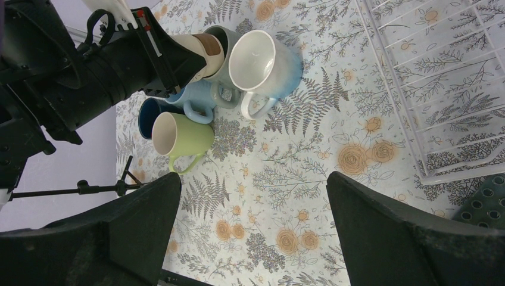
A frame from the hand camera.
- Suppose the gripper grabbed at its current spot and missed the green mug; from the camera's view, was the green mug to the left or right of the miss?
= left
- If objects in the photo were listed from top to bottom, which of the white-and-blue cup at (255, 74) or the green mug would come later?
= the green mug
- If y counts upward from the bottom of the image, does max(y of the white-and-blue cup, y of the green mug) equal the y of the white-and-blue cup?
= yes
